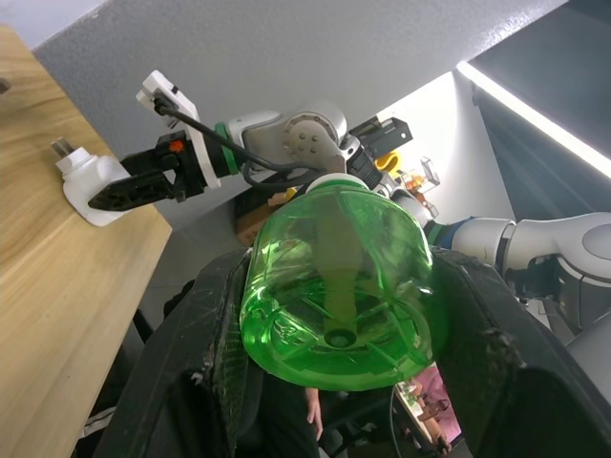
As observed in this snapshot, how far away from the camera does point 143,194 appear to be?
1.155 ft

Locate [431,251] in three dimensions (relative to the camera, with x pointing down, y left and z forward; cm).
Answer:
(0.5, -2.9, 8.5)

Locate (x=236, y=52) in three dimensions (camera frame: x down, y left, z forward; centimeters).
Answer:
(-30.5, 12.0, 65.8)

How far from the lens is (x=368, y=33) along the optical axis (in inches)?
29.73

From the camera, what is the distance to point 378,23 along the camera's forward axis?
2.442ft

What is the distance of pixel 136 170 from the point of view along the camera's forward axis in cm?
36.9

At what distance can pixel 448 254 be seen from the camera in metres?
0.082

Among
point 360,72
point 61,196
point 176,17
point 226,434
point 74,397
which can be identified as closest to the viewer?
point 226,434

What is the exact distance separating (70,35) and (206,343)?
2.260 ft

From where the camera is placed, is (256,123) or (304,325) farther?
(256,123)

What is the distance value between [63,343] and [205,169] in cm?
18.2

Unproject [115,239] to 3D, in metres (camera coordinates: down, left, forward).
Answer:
(0.013, 0.187, 0.371)

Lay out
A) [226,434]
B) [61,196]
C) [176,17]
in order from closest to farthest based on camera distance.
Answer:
1. [226,434]
2. [61,196]
3. [176,17]

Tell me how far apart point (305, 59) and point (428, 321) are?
2.434 ft

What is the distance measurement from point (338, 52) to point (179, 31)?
1.016ft

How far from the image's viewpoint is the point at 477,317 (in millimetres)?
66

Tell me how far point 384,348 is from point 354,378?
11mm

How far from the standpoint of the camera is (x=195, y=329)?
0.065m

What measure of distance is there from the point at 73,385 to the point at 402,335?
0.254m

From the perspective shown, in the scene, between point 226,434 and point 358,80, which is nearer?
point 226,434

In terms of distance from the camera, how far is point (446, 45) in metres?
0.850

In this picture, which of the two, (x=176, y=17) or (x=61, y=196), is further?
(x=176, y=17)

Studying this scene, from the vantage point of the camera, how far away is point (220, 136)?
1.096ft
